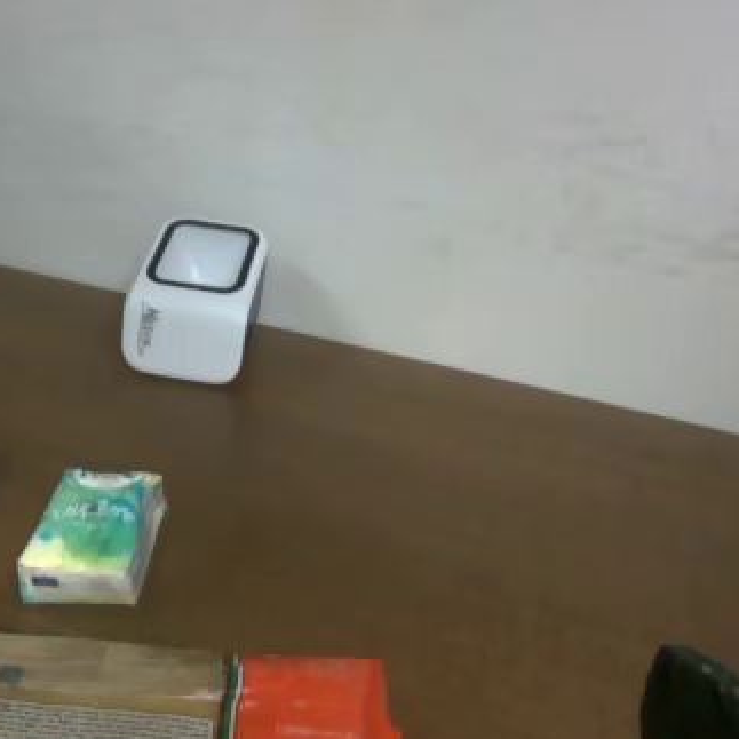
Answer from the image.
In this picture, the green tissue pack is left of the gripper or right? left
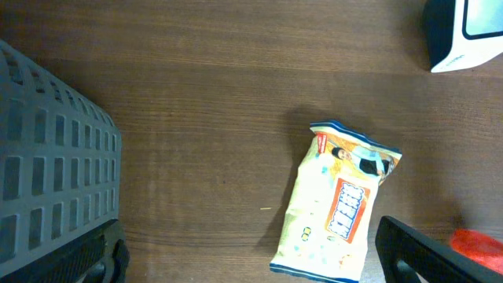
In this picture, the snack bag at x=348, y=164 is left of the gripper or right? right
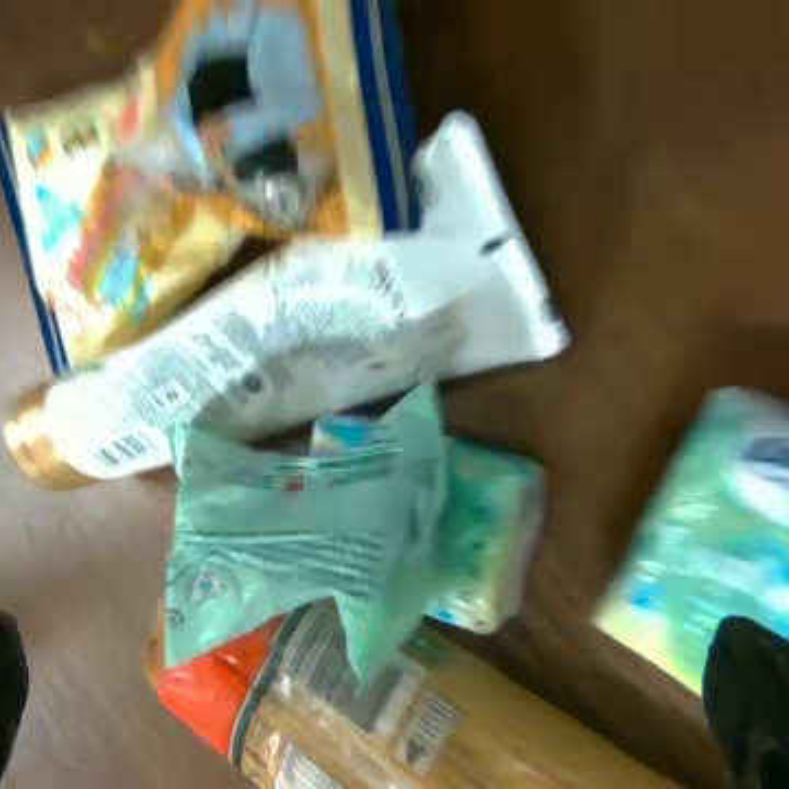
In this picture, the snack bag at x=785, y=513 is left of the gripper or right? right
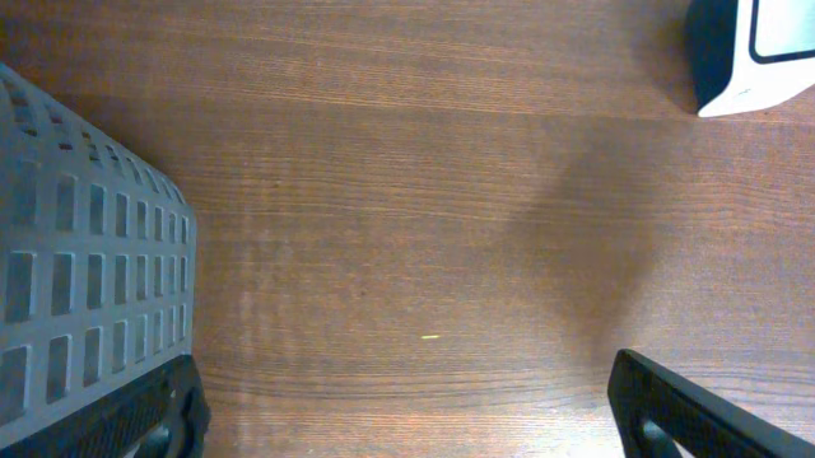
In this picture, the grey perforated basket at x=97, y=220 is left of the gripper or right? left
